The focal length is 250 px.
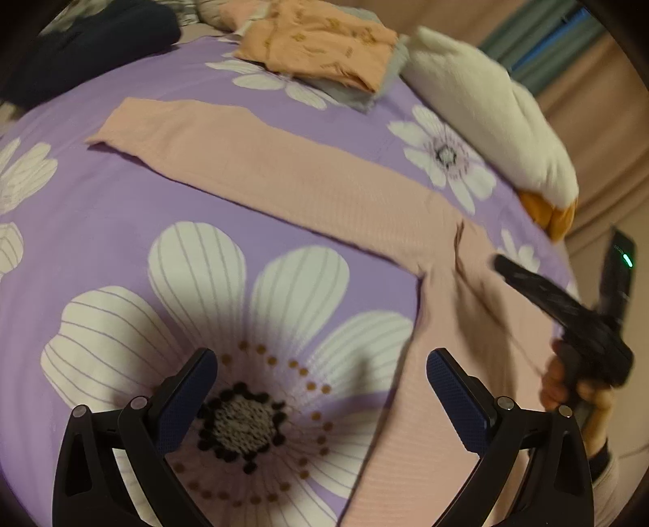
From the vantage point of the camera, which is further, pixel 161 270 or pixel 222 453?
pixel 161 270

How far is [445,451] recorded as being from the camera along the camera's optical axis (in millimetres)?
150

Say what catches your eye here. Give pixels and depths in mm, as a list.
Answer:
- purple flowered bedspread (122, 211): 124 mm

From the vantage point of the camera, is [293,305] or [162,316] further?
[293,305]

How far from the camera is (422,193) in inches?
11.63

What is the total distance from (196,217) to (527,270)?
0.871ft

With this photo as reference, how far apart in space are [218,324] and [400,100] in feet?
1.592

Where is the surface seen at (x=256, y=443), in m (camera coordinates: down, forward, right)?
(0.089, 0.110, -0.036)

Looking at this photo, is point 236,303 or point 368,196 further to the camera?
point 368,196

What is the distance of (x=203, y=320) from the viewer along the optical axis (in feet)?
0.416

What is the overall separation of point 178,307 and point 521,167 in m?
0.577

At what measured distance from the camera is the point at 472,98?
307 millimetres

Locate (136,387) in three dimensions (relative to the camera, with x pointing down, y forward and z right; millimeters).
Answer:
(56, 93, -96)

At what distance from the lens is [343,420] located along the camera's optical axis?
0.137 meters

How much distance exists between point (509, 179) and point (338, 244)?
1.568 ft

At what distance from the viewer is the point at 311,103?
287 mm

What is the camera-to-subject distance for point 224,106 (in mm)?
204

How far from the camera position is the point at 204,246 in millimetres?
144
